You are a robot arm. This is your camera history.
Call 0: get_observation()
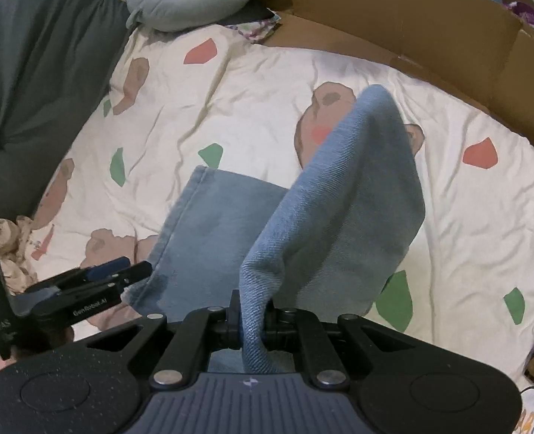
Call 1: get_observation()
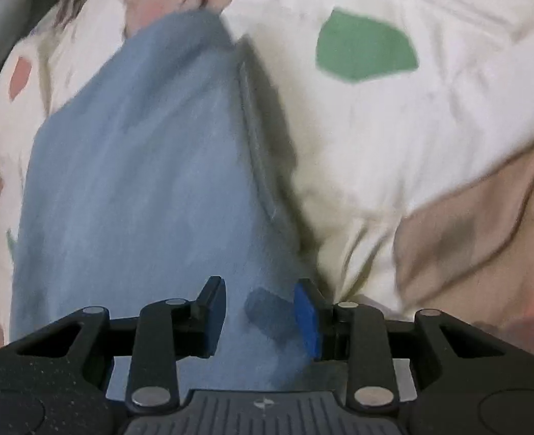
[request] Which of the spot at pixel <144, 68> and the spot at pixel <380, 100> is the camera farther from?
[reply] The spot at pixel <144, 68>
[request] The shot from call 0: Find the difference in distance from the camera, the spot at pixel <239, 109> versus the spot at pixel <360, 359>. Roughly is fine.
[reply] Roughly 0.40 metres
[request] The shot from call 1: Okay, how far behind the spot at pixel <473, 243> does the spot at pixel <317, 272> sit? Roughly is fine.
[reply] Roughly 0.05 metres
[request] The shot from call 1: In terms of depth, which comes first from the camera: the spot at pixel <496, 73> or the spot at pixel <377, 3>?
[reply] The spot at pixel <496, 73>
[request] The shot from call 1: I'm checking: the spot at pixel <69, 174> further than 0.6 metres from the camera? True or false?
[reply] False
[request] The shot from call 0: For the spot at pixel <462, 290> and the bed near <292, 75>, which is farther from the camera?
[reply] The bed near <292, 75>
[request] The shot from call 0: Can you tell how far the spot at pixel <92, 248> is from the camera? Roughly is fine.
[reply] Roughly 0.46 metres
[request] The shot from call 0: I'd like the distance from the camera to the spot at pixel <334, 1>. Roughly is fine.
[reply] Roughly 0.46 metres
